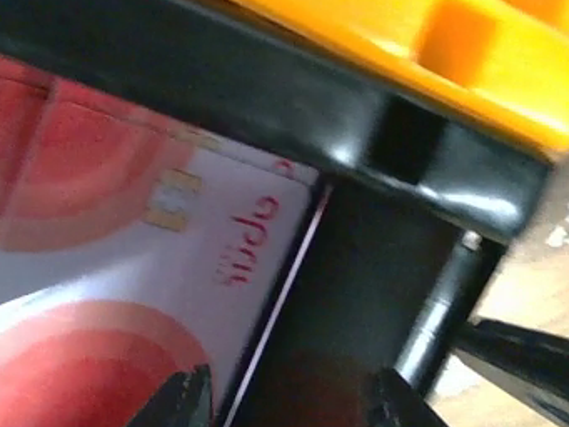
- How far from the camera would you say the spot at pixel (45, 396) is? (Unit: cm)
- The depth is 12.0 centimeters.
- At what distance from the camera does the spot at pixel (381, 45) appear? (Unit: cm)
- About 5.4 centimeters from the camera.
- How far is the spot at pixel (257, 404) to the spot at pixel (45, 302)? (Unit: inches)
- About 1.9 inches, straight-line.
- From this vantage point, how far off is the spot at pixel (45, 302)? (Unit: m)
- It's roughly 0.114 meters from the lens.
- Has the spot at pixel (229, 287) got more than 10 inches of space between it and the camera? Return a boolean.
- False
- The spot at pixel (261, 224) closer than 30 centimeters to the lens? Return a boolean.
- True
